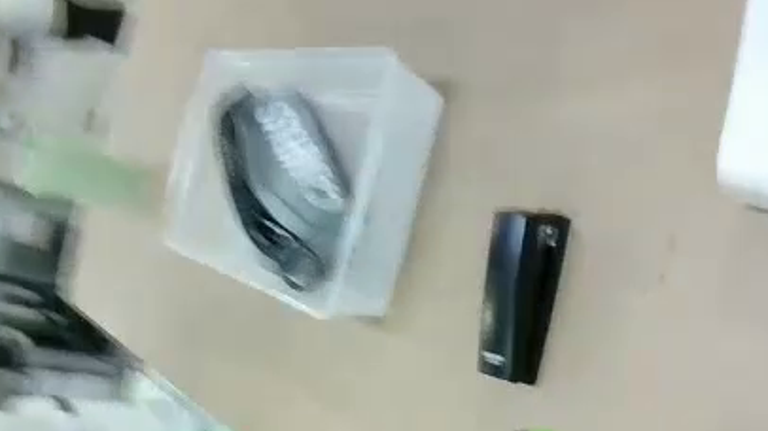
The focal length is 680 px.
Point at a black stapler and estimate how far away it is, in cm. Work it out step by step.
Location: (528, 242)
Edges: (501, 378), (534, 213)
Apparent size = √((534 − 501)² + (378 − 213)²) = 168 px
True size ≈ 11.1 cm
Depth = focal length × true size / apparent size = 680 × 11.1 / 168 = 44.9 cm
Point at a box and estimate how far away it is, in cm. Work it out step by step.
Location: (343, 78)
Edges: (266, 292), (328, 50)
Apparent size = √((328 − 266)² + (292 − 50)²) = 250 px
True size ≈ 21.6 cm
Depth = focal length × true size / apparent size = 680 × 21.6 / 250 = 58.8 cm
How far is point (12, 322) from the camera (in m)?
2.29
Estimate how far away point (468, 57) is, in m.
0.55
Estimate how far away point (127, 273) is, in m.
0.97
